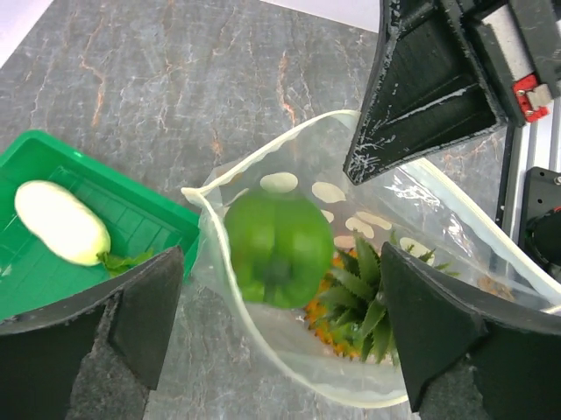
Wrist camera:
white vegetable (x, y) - column 61, row 223
